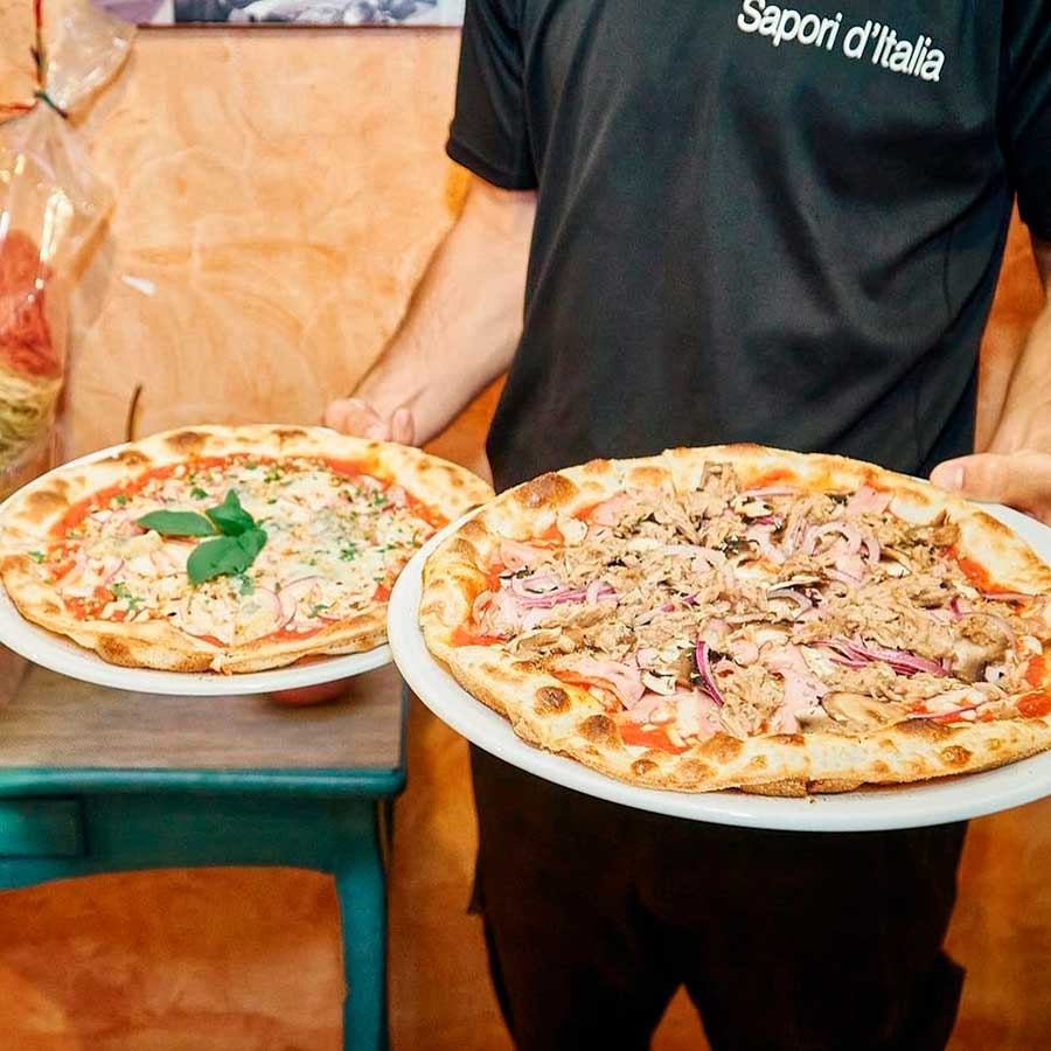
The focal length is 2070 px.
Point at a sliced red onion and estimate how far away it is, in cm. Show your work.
Pixel: (883, 655)
Endpoints: (814, 644), (948, 673)
Size in pixels = sqrt((948 - 814)^2 + (673 - 644)^2) = 137 px
True size ≈ 6.4 cm
Depth = focal length * true size / size in pixels = 2070 * 6.4 / 137 = 96.7 cm
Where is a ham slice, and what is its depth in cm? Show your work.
Pixel: (604, 677)
Endpoints: (558, 662), (662, 698)
Size in pixels = sqrt((662 - 558)^2 + (698 - 662)^2) = 110 px
True size ≈ 5.1 cm
Depth = focal length * true size / size in pixels = 2070 * 5.1 / 110 = 96.0 cm
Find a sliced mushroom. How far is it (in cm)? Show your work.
Pixel: (860, 709)
Endpoints: (821, 701), (899, 718)
Size in pixels = sqrt((899 - 821)^2 + (718 - 701)^2) = 80 px
True size ≈ 3.5 cm
Depth = focal length * true size / size in pixels = 2070 * 3.5 / 80 = 90.6 cm
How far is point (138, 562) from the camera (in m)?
1.114
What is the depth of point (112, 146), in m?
1.372
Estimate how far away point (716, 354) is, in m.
1.116
